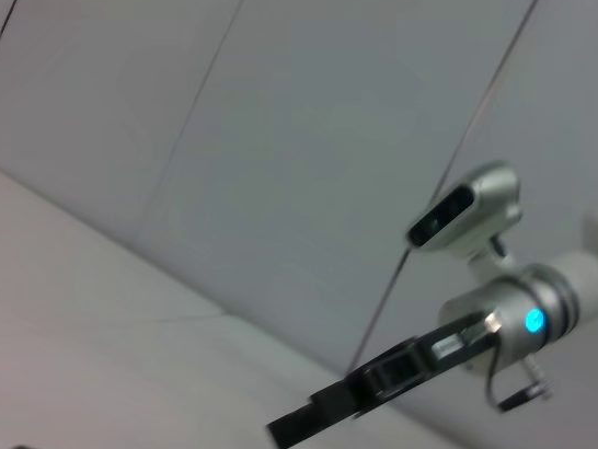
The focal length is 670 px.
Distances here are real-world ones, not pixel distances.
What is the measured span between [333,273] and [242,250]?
0.457 feet

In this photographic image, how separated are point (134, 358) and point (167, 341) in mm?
87

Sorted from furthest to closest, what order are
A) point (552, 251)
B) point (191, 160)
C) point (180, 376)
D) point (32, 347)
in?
point (191, 160) → point (552, 251) → point (180, 376) → point (32, 347)

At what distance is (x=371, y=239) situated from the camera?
88.1 cm

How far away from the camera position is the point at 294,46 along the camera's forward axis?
941mm

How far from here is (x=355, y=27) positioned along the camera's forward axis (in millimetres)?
911

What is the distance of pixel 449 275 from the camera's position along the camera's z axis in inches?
33.20

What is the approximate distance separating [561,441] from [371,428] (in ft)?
0.755

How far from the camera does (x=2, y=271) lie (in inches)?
26.88

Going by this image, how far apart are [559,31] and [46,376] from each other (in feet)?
2.267

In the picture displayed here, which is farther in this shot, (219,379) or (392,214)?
(392,214)

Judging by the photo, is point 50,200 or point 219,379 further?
point 50,200

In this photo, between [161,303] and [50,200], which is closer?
[161,303]

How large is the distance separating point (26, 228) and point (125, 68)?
309 mm

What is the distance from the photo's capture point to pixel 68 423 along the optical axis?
18.33 inches

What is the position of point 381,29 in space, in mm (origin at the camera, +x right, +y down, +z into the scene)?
(111, -263, 899)

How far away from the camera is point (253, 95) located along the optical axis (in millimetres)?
958

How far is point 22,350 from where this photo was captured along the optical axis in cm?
53.6

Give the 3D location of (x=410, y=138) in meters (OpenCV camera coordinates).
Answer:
(0.145, -0.112, 0.874)

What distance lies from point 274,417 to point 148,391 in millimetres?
133

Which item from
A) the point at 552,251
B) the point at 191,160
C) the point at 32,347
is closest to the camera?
the point at 32,347

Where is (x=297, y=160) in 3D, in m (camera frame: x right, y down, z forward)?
(-0.002, -0.089, 0.927)

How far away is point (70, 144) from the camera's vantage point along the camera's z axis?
3.482 feet
